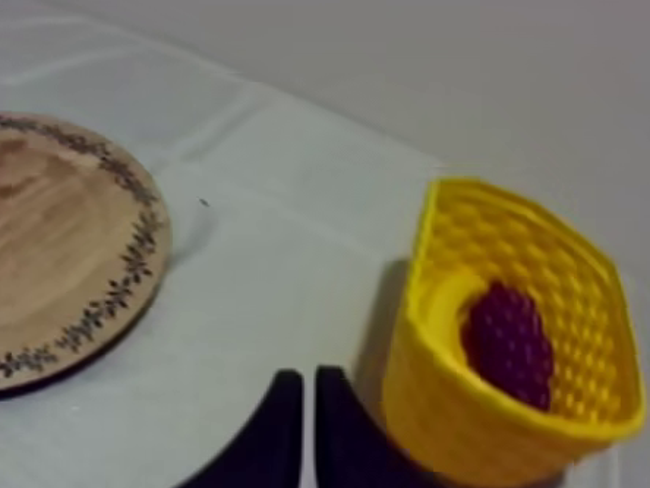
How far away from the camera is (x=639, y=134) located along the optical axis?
1.894 feet

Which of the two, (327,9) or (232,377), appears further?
(327,9)

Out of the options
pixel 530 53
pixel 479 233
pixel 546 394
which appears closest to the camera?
pixel 546 394

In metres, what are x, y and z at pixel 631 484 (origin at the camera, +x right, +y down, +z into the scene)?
(0.255, 0.199, 0.393)

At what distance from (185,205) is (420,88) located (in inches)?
12.47

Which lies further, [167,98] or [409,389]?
[167,98]

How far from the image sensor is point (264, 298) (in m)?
0.42

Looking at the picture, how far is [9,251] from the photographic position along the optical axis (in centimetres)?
36.9

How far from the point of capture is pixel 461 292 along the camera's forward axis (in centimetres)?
47.4

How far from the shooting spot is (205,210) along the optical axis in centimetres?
47.2

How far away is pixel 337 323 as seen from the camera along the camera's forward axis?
0.43 m

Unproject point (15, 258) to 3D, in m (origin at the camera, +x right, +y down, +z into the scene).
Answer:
(-0.222, 0.009, 0.366)

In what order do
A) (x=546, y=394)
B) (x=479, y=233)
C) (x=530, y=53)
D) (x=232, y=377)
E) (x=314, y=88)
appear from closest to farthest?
(x=232, y=377)
(x=546, y=394)
(x=479, y=233)
(x=530, y=53)
(x=314, y=88)

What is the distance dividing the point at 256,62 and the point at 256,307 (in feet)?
1.22

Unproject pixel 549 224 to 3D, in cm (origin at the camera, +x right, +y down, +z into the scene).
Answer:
(19.0, -1.7, 45.6)

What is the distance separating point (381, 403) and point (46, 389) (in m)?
0.22

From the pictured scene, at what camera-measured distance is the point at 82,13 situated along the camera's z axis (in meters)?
0.68

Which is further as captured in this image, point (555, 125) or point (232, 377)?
point (555, 125)

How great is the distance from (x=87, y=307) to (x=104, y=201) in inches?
4.40

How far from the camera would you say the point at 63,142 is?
46.9 centimetres

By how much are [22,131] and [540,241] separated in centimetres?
47.2

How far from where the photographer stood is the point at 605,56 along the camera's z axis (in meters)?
0.55

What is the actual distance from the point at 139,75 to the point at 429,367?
48.1 cm
